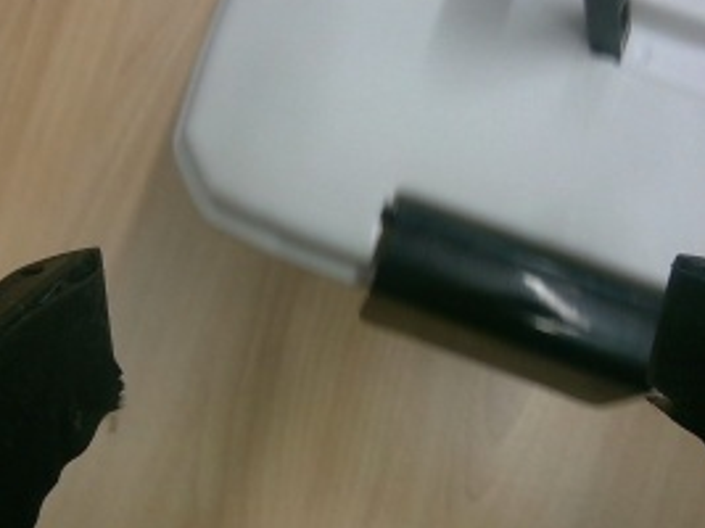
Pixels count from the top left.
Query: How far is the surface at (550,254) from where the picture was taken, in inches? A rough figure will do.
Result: 5in
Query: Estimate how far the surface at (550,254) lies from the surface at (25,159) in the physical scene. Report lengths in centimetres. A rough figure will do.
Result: 26cm
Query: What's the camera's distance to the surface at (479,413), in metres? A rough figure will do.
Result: 0.27m
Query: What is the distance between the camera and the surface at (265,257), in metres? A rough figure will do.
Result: 0.27m
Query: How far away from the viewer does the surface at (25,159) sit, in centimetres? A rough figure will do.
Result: 27cm
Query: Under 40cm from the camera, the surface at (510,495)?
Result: yes
